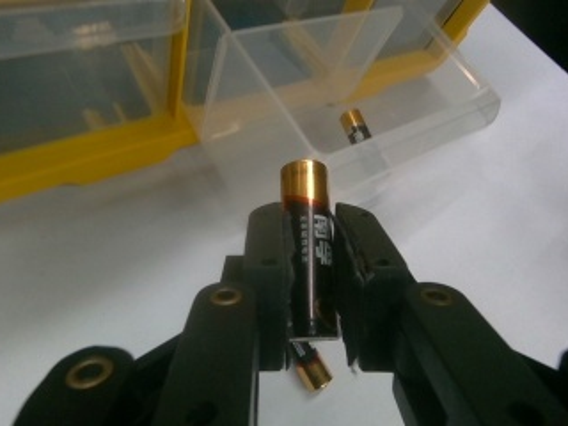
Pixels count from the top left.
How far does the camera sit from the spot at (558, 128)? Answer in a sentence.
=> The z-distance from the camera to the spot at (558, 128) is 386 millimetres.
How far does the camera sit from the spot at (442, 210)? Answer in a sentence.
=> The z-distance from the camera to the spot at (442, 210) is 288 millimetres.
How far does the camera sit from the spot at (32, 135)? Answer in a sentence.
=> The z-distance from the camera to the spot at (32, 135) is 182 millimetres.
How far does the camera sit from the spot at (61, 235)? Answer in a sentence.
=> The z-distance from the camera to the spot at (61, 235) is 195 millimetres.
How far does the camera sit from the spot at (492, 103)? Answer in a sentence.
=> The z-distance from the camera to the spot at (492, 103) is 186 millimetres.
